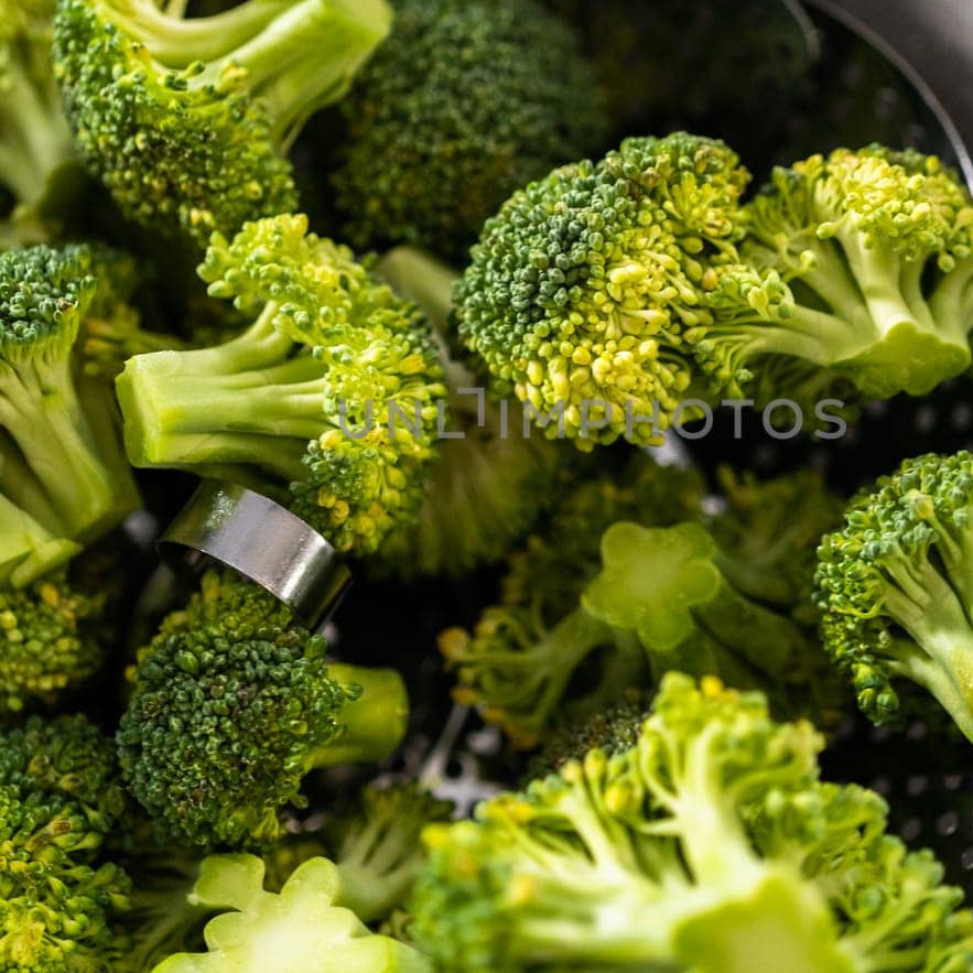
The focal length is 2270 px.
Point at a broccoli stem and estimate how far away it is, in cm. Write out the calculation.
Position in the image: (224, 404)
Edges: (123, 415), (321, 395)
Size in the image = sqrt((321 - 123)^2 + (415 - 395)^2) = 199 px
Physical size: about 2.7 cm
Distance from the camera = focal length * physical size / size in the image = 2270 * 2.7 / 199 = 30.8 cm
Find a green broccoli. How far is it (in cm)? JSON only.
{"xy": [700, 971], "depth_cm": 26.0}
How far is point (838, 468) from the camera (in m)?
0.361
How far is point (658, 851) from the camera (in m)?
0.276
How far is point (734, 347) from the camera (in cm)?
31.5
